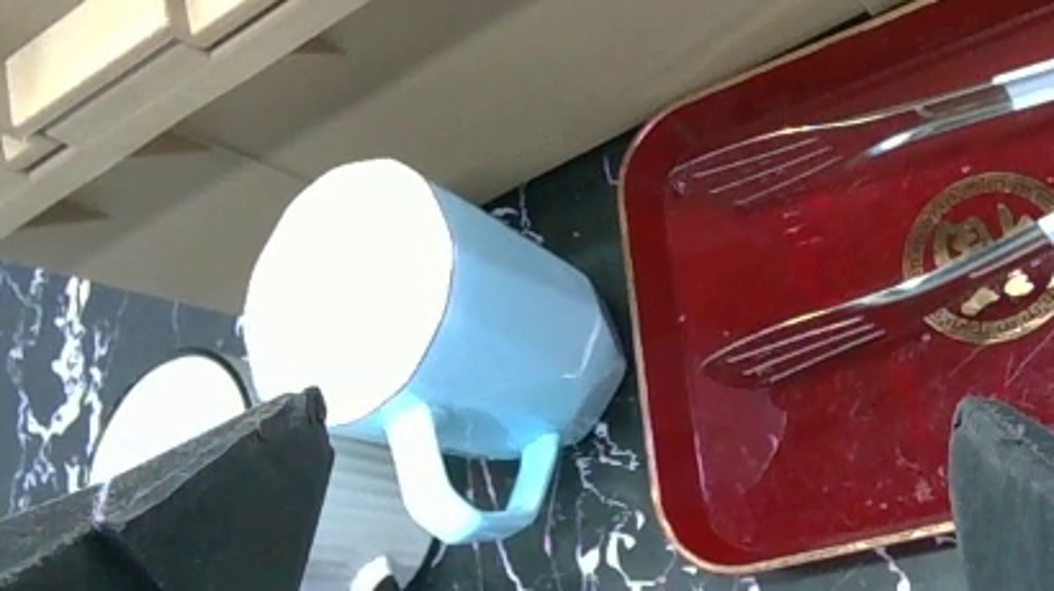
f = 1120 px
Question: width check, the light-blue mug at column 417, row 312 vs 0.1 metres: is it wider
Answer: No.

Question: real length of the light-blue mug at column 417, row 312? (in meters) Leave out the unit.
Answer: 0.115

